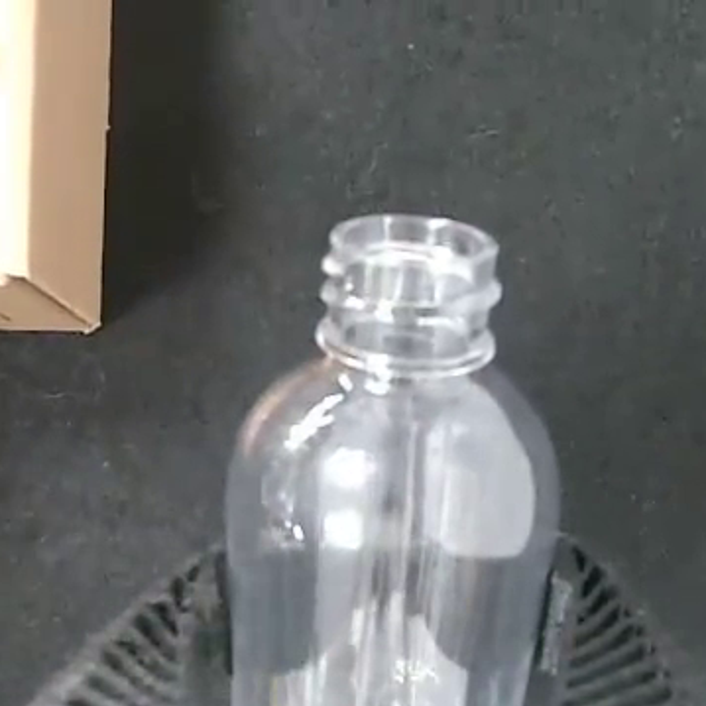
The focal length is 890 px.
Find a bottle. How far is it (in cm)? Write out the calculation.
Pixel: (394, 490)
Edges: (229, 579), (545, 579)
Apparent size = 545 - 229 = 316 px
True size ≈ 4.4 cm
Distance from the camera = focal length × true size / apparent size = 890 × 4.4 / 316 = 12.4 cm
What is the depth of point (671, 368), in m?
0.219
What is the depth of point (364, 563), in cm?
11.7
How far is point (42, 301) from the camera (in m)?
0.189
